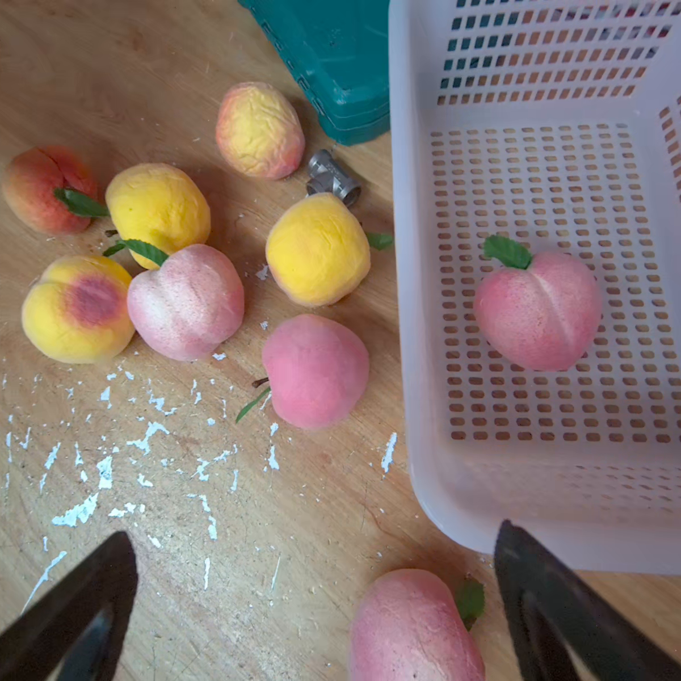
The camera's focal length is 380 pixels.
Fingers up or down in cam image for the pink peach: down
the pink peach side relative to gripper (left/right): right
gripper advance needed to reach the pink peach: 58 mm
